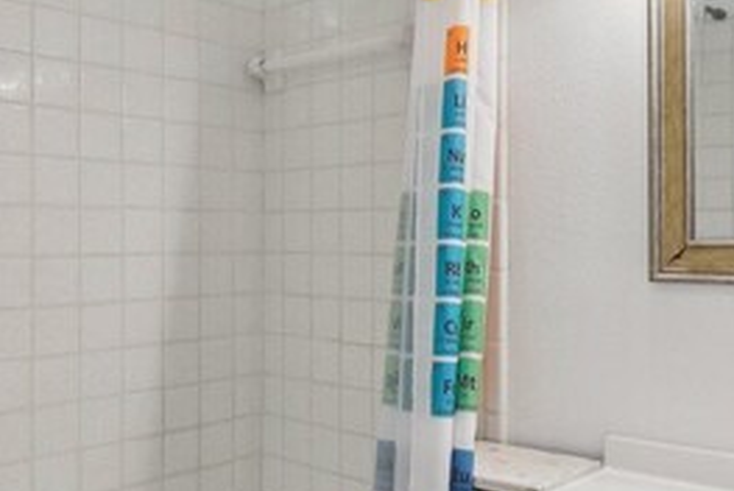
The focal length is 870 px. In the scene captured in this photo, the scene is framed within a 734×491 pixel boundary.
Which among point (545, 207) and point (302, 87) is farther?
point (302, 87)

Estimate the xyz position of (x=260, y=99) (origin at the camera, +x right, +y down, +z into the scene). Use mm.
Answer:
(-291, -404, 2398)

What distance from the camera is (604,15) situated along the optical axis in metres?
1.71

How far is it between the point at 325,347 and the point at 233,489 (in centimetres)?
48

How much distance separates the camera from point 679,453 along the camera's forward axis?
5.23ft

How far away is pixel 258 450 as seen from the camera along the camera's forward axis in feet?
7.96

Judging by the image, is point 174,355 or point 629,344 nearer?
point 629,344

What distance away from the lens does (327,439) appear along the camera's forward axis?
225cm

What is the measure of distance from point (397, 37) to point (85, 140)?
759 millimetres

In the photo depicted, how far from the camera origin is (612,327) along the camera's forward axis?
171 cm

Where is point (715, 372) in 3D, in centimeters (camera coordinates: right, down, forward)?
(63, 23, 157)

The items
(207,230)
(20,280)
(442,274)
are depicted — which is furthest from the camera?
(207,230)

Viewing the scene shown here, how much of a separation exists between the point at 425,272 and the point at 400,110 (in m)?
0.58

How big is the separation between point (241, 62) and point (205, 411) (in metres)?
0.93

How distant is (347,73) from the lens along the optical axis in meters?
2.18

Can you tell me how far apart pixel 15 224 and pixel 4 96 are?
0.91ft

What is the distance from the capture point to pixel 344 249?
7.21 feet

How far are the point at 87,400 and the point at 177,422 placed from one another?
262 millimetres

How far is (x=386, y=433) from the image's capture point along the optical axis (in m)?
1.70

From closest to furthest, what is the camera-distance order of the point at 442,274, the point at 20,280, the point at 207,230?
the point at 442,274 < the point at 20,280 < the point at 207,230

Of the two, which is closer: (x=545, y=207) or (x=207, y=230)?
(x=545, y=207)

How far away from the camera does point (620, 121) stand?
169 cm

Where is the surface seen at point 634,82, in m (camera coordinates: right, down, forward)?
(0.52, -0.31, 1.67)
